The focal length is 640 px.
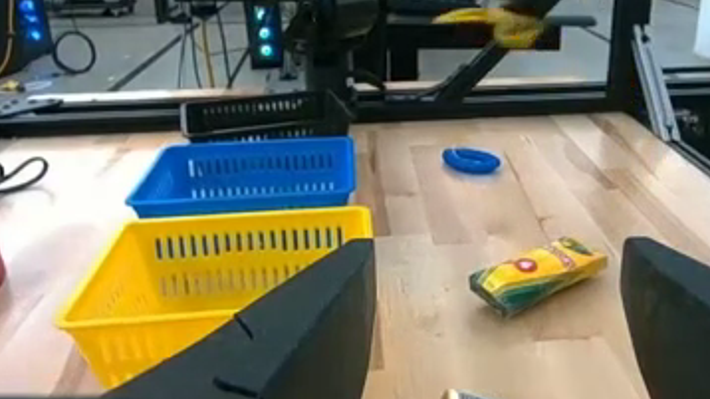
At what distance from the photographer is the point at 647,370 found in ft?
0.307

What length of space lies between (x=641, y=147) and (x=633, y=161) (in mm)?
43

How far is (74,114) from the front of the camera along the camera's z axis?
2.596ft

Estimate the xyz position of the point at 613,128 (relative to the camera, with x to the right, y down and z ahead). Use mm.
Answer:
(297, -81, 701)

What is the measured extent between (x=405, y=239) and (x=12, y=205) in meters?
0.349

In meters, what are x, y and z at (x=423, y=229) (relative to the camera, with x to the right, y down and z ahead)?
(0.055, 0.023, 0.510)

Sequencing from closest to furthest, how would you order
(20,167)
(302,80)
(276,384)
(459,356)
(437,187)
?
(276,384), (459,356), (437,187), (20,167), (302,80)

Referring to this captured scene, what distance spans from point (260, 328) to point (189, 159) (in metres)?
0.491

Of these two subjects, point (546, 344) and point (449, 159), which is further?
point (449, 159)

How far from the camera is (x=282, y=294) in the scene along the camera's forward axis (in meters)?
0.085

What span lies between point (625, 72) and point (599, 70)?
4.86 inches

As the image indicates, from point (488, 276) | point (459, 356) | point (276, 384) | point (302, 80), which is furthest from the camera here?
point (302, 80)

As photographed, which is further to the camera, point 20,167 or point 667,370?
point 20,167

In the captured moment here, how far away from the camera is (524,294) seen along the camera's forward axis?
0.392 m

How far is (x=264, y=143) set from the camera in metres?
0.546

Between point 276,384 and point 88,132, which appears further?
point 88,132

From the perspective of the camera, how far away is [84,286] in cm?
35.2

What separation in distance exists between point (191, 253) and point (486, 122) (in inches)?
16.71

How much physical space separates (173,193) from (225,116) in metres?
0.178

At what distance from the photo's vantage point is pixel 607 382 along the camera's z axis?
33.5 centimetres

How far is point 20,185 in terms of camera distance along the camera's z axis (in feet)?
2.093

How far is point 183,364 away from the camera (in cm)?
6.8

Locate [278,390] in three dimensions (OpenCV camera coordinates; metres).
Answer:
(-0.007, 0.018, 0.064)
